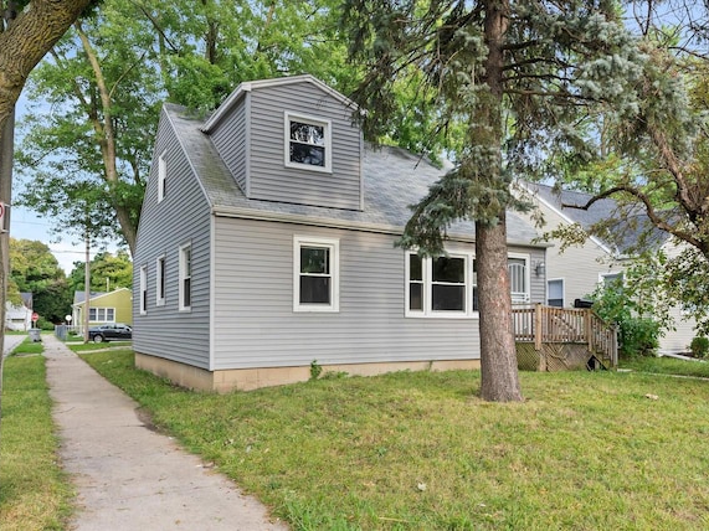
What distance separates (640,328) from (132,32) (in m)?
18.4

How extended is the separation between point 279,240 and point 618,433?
6417 mm

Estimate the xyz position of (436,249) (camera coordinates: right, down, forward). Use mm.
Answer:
(1259, -239, 8081)

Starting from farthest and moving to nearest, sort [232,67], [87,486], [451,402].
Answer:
[232,67] → [451,402] → [87,486]

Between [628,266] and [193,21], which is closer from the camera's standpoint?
[628,266]

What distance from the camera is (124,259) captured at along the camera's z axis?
53.4 m

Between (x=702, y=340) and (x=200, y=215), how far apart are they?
46.5ft

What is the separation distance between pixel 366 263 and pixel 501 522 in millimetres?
7503

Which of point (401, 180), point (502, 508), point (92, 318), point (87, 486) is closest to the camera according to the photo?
point (502, 508)

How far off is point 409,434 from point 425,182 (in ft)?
32.8

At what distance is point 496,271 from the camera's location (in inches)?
297

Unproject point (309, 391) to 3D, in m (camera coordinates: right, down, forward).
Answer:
(-0.73, 2.06, 8.51)

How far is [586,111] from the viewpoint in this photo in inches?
308

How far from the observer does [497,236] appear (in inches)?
300

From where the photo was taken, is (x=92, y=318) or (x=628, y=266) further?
(x=92, y=318)

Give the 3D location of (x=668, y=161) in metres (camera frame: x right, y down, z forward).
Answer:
(4.78, -1.58, 8.09)

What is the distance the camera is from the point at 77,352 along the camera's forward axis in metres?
21.6

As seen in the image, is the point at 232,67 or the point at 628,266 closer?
the point at 628,266

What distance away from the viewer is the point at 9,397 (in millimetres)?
9322

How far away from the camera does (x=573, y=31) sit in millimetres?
7270

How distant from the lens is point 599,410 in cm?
683

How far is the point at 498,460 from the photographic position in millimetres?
4957

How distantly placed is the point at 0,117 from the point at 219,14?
15.0 m
